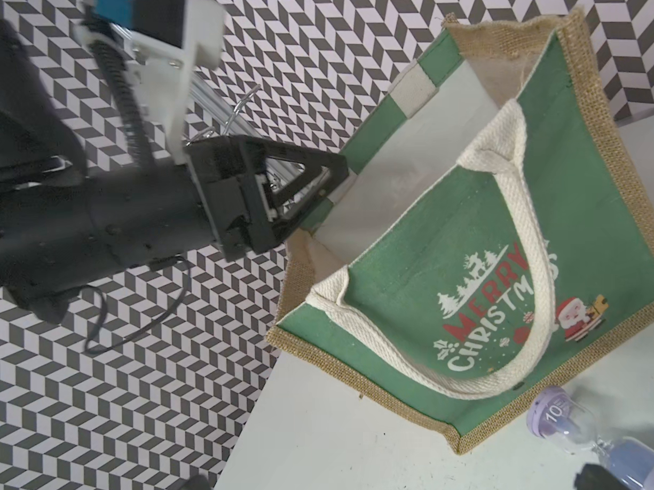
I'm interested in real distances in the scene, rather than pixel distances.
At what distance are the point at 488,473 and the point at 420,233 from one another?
0.244 meters

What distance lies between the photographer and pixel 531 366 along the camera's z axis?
0.696 feet

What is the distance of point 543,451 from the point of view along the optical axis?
0.275 m

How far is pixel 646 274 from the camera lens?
258 mm

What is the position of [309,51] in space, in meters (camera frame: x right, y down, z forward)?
(-0.022, -0.280, 0.605)

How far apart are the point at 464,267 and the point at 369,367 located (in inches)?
4.06

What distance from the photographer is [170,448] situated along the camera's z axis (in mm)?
714

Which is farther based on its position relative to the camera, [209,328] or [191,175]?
[209,328]

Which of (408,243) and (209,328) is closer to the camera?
(408,243)

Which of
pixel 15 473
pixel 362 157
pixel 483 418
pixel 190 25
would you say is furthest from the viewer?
pixel 15 473

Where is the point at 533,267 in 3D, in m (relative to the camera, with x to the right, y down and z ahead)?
(0.123, 0.013, 0.200)

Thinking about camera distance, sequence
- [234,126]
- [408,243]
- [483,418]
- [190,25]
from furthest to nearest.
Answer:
[234,126]
[483,418]
[190,25]
[408,243]

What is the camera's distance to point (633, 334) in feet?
0.897

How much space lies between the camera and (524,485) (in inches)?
10.68

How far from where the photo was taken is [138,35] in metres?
0.226

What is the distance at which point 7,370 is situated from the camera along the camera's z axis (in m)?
0.598

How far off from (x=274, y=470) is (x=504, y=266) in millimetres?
493

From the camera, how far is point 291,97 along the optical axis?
2.304 feet

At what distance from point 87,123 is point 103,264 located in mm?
602

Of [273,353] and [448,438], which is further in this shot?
[273,353]

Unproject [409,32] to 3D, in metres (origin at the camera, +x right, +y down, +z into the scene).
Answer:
(0.113, -0.258, 0.493)

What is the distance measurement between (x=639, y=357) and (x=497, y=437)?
0.452 feet

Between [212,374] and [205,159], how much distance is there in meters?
0.653
